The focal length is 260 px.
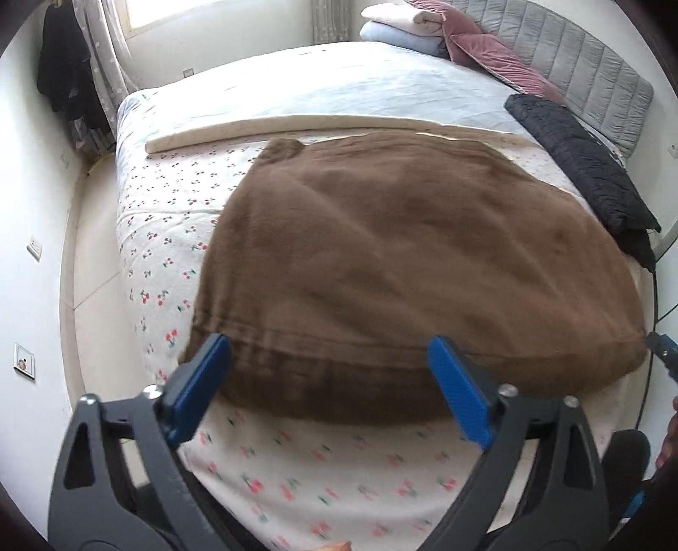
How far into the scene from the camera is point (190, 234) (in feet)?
0.93

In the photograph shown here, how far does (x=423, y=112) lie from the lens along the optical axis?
0.53 meters

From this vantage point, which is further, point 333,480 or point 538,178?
point 538,178

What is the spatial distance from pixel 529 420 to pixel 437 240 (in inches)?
7.01

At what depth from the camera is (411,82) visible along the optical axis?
690 millimetres

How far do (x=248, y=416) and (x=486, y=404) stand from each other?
169 mm

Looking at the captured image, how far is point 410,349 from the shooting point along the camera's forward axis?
15.7 centimetres

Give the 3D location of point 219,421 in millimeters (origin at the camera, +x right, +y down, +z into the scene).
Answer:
(-88, 122, 168)

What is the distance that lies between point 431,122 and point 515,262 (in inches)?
13.95

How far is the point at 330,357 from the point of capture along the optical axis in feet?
0.51

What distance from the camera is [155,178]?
0.36 m

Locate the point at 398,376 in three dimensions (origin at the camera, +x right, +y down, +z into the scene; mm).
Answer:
(42, 67, 150)

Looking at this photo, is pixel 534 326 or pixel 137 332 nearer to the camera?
pixel 534 326

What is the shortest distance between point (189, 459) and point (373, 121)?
54.9cm

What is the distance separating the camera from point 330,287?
0.601ft

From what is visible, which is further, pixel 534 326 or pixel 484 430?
pixel 534 326

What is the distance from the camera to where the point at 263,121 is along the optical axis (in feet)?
1.34

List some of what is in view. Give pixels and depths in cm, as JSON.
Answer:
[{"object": "large brown garment", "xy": [381, 263], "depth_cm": 19.6}, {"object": "cherry-print bedcover", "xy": [169, 237], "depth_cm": 28.1}]
